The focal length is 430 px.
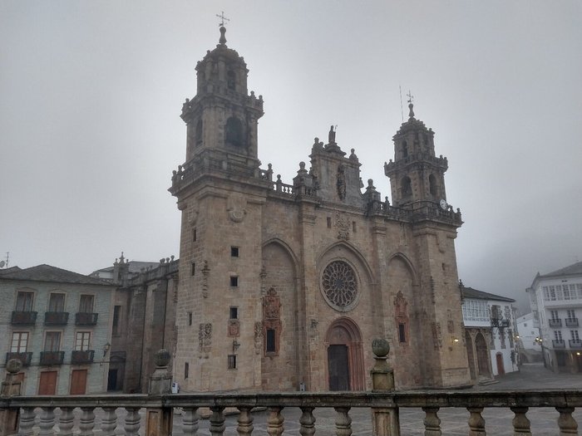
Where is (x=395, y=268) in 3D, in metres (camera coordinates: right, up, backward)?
(8.27, -4.02, -33.88)

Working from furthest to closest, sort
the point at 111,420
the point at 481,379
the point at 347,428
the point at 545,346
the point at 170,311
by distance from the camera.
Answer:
the point at 545,346 > the point at 481,379 > the point at 170,311 > the point at 111,420 > the point at 347,428

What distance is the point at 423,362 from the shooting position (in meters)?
32.8

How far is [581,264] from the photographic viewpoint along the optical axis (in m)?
51.4

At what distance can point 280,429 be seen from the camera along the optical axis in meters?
7.22

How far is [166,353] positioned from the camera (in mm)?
8367

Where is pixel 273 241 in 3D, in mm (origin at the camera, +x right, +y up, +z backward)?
(-1066, -1456, -26734)

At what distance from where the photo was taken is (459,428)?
16.2 metres

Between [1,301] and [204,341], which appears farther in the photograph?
[1,301]

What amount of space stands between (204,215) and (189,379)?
8555 millimetres

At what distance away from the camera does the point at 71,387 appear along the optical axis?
99.3 ft

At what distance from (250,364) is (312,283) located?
664cm

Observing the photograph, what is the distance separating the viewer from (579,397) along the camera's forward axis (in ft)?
18.5

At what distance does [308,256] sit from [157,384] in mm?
19724

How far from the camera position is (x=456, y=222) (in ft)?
122

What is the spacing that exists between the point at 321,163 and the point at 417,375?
17.7 meters

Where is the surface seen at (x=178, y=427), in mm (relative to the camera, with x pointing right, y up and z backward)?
(-4369, -8125, -16578)

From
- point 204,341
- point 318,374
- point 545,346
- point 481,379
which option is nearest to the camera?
point 204,341

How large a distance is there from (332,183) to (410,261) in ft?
31.1

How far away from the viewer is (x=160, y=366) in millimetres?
8328

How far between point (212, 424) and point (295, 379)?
63.4ft

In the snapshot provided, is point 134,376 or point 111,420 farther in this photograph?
point 134,376
